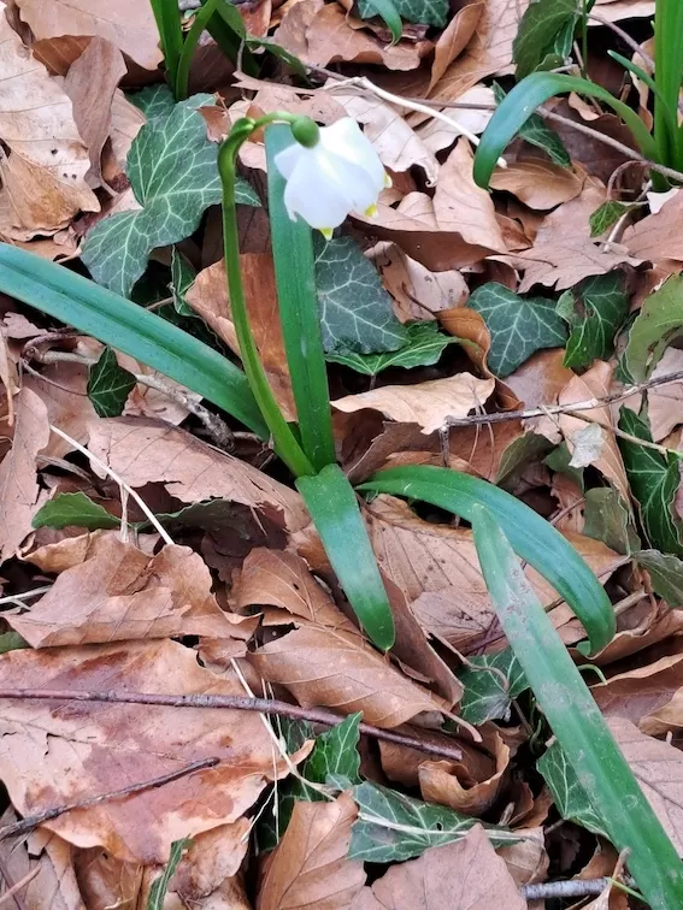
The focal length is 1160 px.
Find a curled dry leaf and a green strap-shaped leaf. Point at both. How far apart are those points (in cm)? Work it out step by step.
Curled dry leaf: at (128, 600), depth ≈ 31.5 cm
Green strap-shaped leaf: at (517, 532), depth ≈ 31.1 cm
Gap in the image plane ≈ 10.7 cm
Depth gap = 31.5 - 31.1 = 0.4 cm
Straight-line distance = √(gap in the image plane² + depth gap²) = √(10.7² + 0.4²) = 10.7 cm
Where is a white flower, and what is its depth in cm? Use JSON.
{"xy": [331, 176], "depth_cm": 25.2}
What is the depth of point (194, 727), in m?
0.307
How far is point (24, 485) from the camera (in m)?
0.350
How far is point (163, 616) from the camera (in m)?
0.318
